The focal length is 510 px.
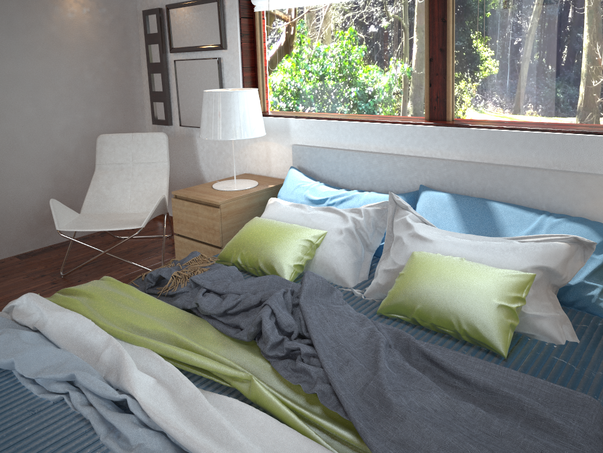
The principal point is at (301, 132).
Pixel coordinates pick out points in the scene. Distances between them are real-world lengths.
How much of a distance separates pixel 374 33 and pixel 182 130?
177 cm

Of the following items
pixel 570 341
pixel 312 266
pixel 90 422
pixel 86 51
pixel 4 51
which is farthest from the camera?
pixel 86 51

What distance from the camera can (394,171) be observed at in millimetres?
2733

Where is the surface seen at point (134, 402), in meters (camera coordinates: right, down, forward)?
(-0.44, 0.70, 1.34)

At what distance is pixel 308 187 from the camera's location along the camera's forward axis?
2.84 metres

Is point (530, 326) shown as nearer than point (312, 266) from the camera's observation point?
Yes

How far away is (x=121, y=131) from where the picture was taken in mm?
4106

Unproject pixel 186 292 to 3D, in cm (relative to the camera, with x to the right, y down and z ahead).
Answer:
(-45, 62, 200)

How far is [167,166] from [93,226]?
2.18 ft

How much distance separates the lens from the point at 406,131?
8.85 feet

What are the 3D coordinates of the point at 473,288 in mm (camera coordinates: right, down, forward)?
(576, 519, 1718)

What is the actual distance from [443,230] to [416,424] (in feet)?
3.51

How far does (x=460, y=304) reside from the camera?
1700mm

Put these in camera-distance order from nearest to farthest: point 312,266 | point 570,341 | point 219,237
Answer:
point 570,341
point 312,266
point 219,237

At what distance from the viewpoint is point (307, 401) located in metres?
1.35

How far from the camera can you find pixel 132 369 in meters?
1.46

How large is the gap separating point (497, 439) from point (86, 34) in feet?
12.1

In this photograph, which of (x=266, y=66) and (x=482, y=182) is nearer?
(x=482, y=182)

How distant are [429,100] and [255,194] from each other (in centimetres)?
112

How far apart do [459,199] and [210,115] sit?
56.7 inches

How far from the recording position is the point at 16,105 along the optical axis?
3.50m

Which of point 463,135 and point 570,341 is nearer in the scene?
point 570,341

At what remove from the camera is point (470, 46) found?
8.41ft
